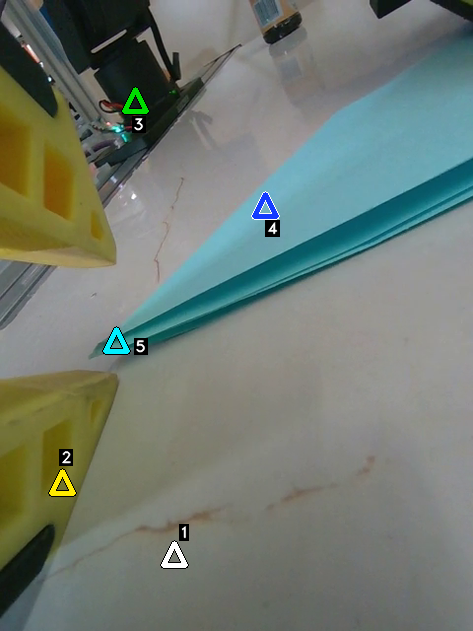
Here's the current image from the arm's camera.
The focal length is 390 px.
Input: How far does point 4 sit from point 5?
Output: 6.0 centimetres
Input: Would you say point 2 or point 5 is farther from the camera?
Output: point 5
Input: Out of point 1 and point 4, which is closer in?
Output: point 1
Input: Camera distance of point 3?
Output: 37.8 centimetres
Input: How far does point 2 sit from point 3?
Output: 39.9 centimetres
